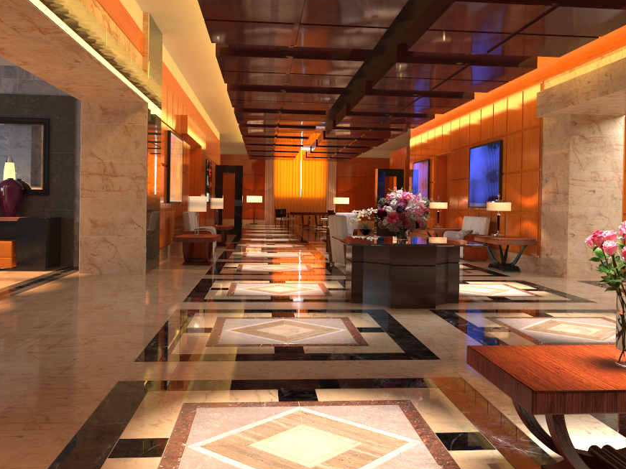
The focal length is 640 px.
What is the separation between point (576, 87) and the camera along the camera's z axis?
9459mm

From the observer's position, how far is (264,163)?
34.5m

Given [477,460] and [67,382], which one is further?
[67,382]

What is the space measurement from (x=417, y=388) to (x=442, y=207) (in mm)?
12091

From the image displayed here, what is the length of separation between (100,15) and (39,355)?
439 cm

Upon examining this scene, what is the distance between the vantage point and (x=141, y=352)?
198 inches

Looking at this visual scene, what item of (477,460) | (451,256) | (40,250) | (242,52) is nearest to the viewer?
(477,460)

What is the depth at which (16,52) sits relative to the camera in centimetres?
677

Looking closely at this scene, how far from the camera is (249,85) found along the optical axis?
39.0 feet

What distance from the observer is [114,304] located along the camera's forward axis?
7.29 meters

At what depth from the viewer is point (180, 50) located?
12614 mm

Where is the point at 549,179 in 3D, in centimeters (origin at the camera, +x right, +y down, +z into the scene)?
(419, -98, 1118)

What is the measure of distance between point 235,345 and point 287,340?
0.47 metres

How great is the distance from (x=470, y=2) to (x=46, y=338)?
5162 mm

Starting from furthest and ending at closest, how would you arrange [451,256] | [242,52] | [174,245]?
[174,245] > [242,52] > [451,256]

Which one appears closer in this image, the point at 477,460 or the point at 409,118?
the point at 477,460

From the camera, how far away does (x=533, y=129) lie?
38.5 ft

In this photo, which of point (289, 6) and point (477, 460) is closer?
point (477, 460)

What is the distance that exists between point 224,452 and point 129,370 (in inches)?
65.3

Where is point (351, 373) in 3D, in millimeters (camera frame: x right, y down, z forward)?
(265, 966, 4459)

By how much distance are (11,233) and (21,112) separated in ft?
6.87

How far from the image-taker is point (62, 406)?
3702 millimetres

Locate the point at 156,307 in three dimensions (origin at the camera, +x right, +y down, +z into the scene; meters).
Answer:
(-1.72, 0.80, 7.09)
